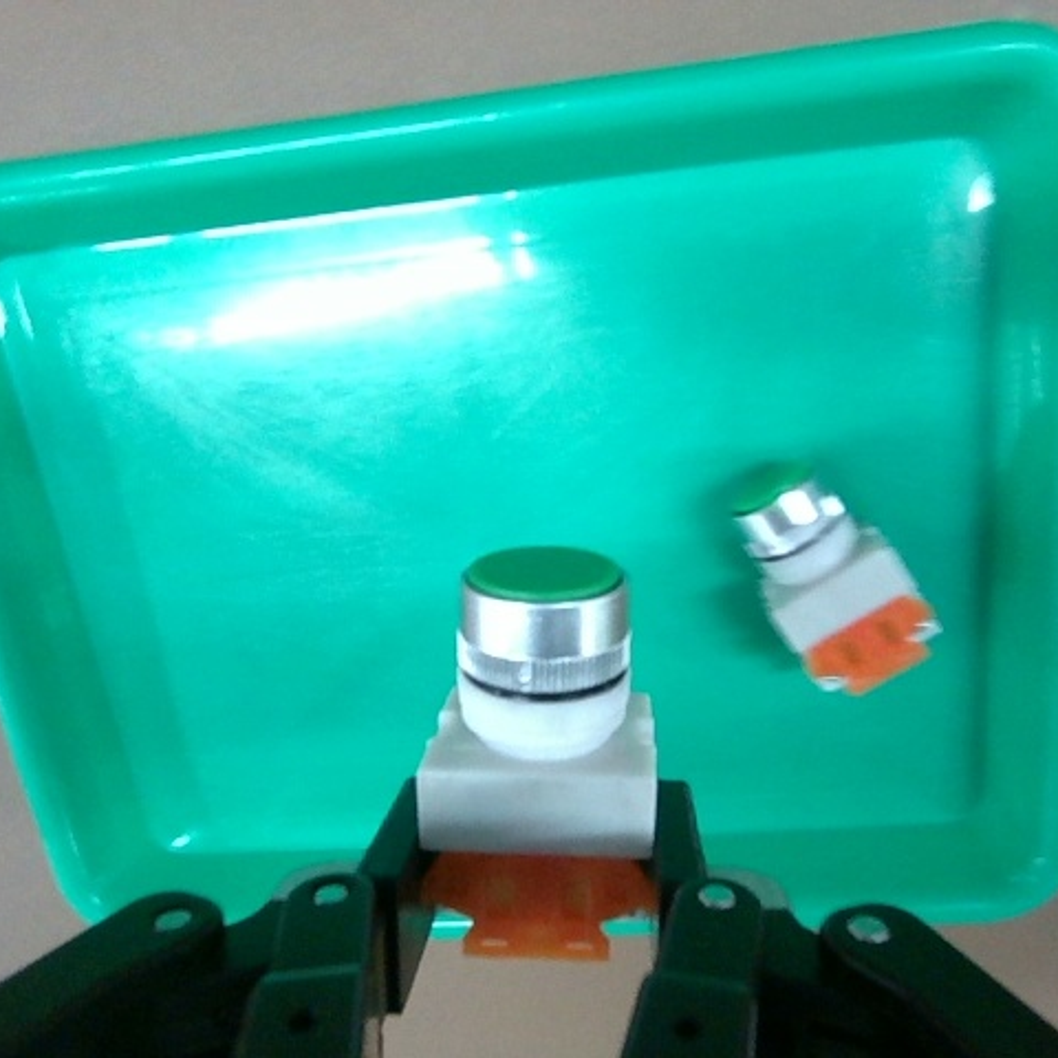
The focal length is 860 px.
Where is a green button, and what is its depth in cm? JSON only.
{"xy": [525, 574], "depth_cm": 13.6}
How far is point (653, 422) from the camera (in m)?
0.254
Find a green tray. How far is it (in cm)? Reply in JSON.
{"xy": [230, 386], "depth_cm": 26.0}
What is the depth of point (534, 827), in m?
0.129
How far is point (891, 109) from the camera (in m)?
0.214
